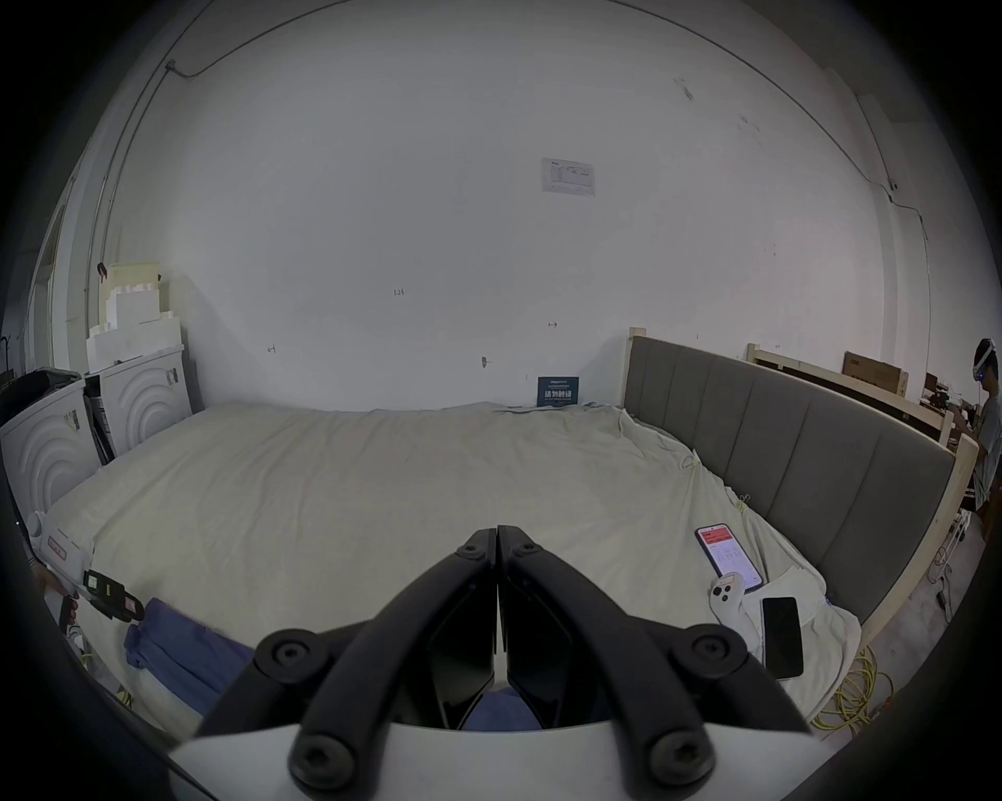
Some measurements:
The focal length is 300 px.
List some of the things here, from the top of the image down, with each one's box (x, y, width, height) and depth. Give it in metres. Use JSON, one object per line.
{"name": "white paper notice", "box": [542, 159, 53, 38], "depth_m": 0.964}
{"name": "dark blue sign", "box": [536, 377, 43, 30], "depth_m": 1.230}
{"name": "white cloth", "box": [46, 404, 814, 333], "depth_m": 0.425}
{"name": "white smartphone", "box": [696, 524, 68, 69], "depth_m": 0.377}

